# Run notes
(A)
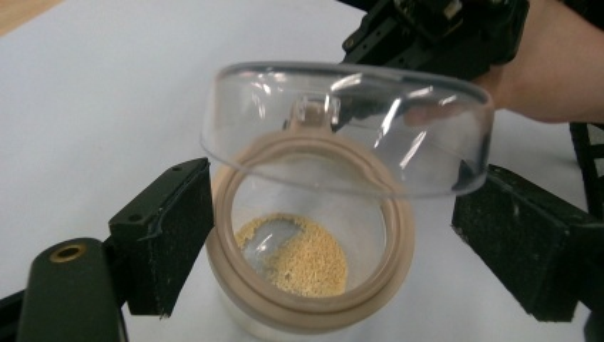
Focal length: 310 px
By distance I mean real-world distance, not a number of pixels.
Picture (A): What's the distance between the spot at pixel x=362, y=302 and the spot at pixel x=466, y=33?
12.7 cm.
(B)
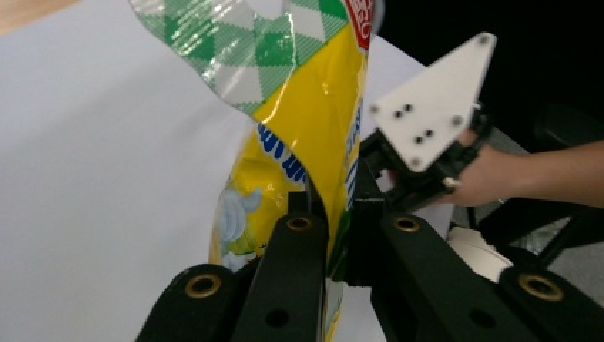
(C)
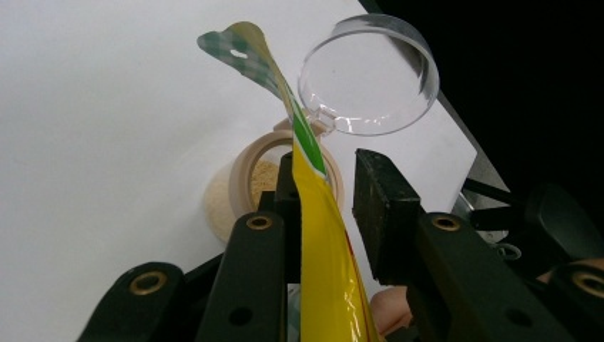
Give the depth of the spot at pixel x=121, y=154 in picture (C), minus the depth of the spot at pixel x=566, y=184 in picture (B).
-4.6 cm.
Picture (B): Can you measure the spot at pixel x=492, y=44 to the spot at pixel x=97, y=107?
33.6 cm.
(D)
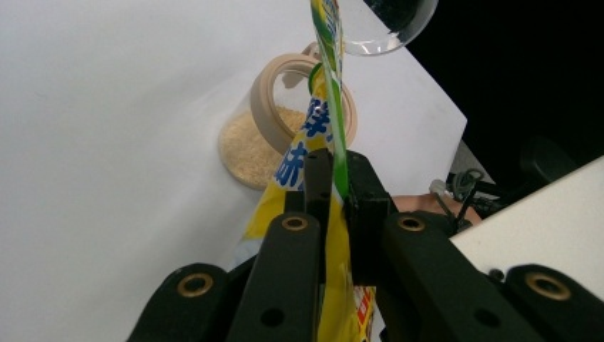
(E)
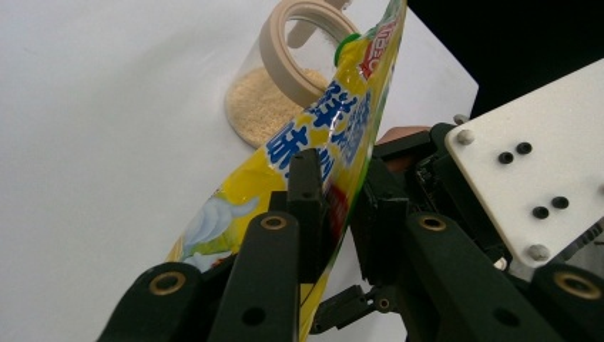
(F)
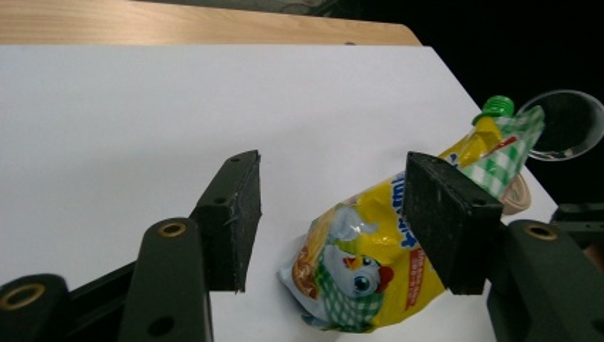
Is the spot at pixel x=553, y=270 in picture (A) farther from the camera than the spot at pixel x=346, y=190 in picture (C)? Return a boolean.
False
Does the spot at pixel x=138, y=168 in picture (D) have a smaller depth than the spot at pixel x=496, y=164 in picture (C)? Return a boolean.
True
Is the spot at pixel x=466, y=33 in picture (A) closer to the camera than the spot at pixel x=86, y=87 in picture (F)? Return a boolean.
True
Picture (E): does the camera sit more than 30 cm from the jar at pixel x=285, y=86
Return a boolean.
False
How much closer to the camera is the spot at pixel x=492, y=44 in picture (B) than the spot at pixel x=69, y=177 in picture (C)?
3.6 cm.
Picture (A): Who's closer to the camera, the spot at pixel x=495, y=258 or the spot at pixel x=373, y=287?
The spot at pixel x=495, y=258.
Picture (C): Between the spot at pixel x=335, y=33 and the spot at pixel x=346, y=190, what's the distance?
20.6 cm.
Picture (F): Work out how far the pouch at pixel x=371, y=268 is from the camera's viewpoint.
19.6 cm.
